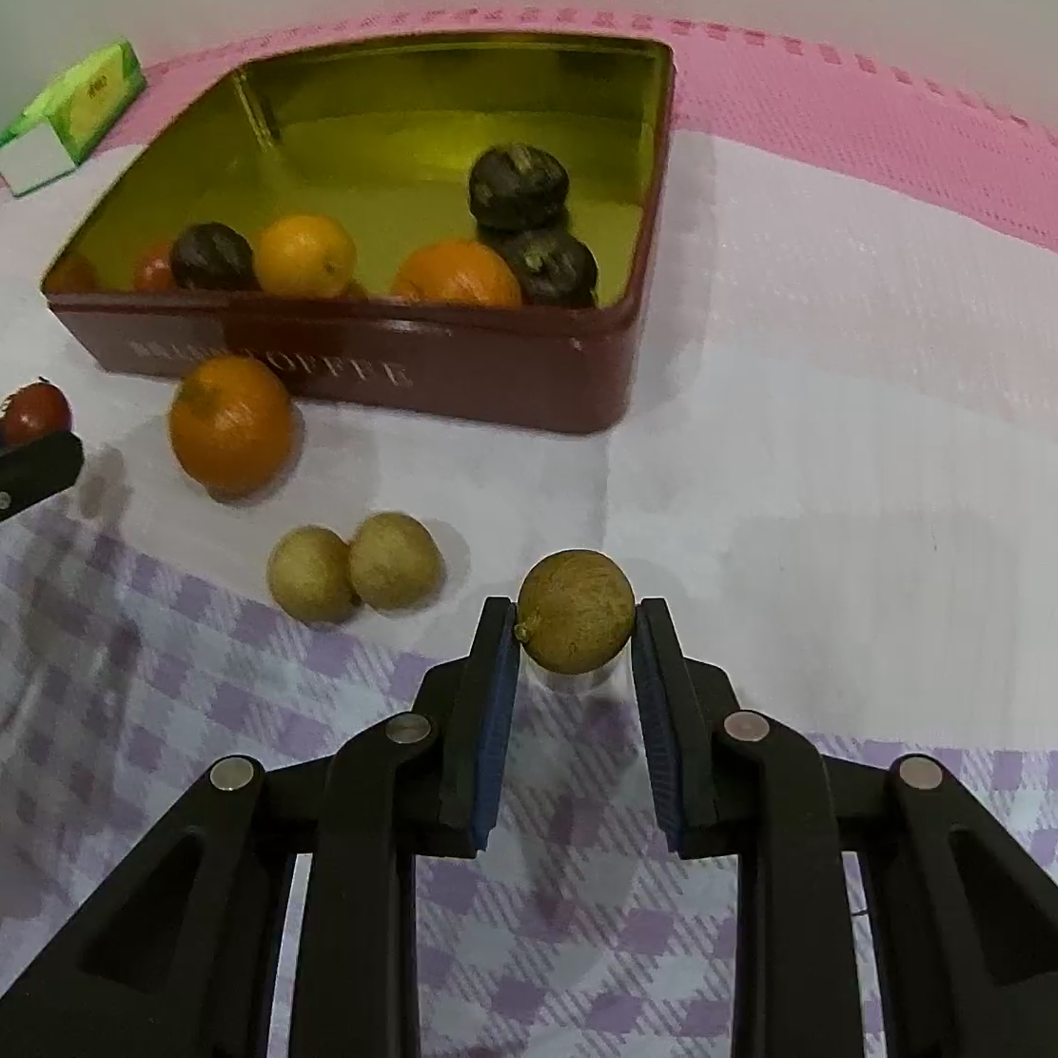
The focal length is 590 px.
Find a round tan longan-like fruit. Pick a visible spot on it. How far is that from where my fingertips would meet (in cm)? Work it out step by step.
Where the fingertips would meet: pixel (574, 633), depth ≈ 12.9 cm
Round tan longan-like fruit: pixel (577, 609), depth ≈ 11.2 cm
Forward = object depth - fingertip depth = 11.2 - 12.9 = -1.7 cm
Right of the fingertips ≈ 0.0 cm
Down from the fingertips ≈ -1.0 cm
Straight-line distance = √(forward² + right² + down²) = √((-1.7)² + 0.0² + (-1.0)²) = 2.0 cm
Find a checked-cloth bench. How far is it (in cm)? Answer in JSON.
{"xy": [911, 488], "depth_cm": 16.5}
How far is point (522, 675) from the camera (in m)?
0.145
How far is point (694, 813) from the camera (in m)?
0.065
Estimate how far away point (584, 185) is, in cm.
22.6
